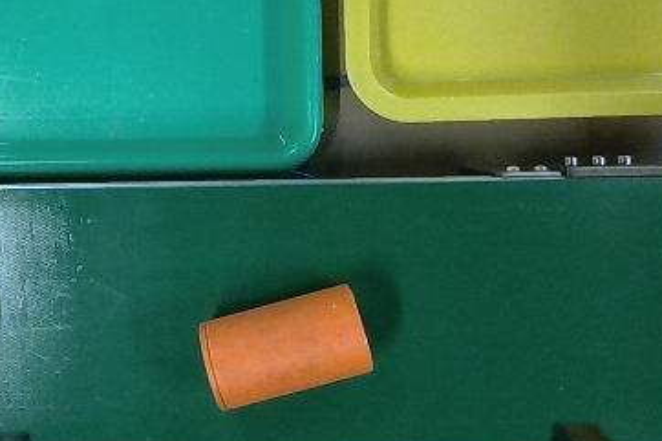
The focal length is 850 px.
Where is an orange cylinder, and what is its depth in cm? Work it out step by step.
Location: (298, 343)
Opposite edges: (207, 368), (363, 326)
Size in pixels = sqrt((363 - 207)^2 + (368 - 326)^2) = 162 px
Physical size ≈ 8.2 cm
Depth = focal length * physical size / size in pixels = 850 * 8.2 / 162 = 43.0 cm
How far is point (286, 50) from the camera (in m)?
0.513
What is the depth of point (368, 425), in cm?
45.7
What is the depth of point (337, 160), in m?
0.521
